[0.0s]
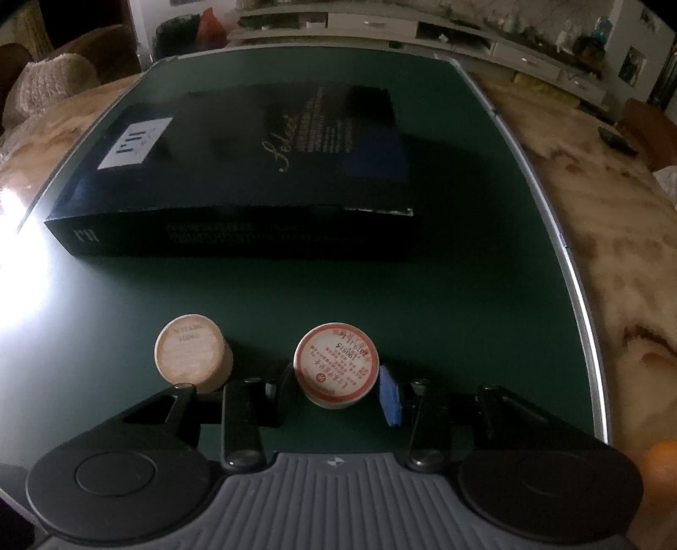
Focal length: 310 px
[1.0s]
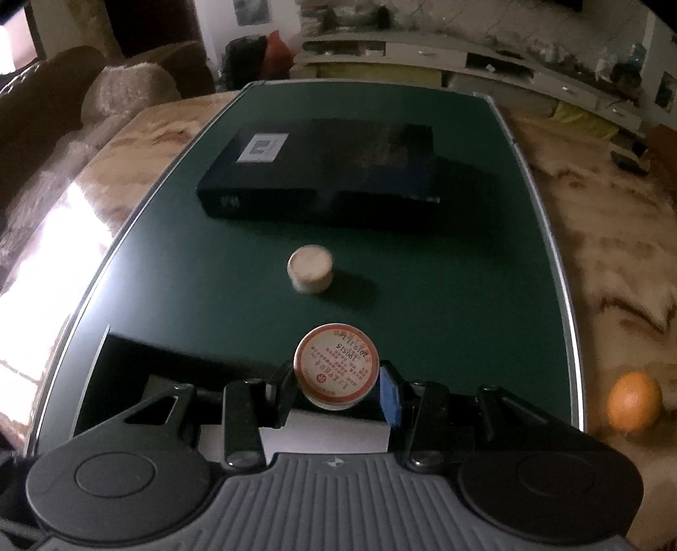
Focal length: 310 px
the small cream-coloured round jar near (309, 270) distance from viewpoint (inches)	10.9
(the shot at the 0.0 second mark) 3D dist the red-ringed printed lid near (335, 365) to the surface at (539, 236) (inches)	8.3
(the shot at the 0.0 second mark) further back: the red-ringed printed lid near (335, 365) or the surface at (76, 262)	surface at (76, 262)
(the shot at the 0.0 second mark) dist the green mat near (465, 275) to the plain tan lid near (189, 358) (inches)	6.9
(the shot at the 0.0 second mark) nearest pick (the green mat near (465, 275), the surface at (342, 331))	surface at (342, 331)
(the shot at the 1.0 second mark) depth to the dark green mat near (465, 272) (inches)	11.6
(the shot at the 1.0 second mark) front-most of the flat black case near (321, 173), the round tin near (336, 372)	round tin
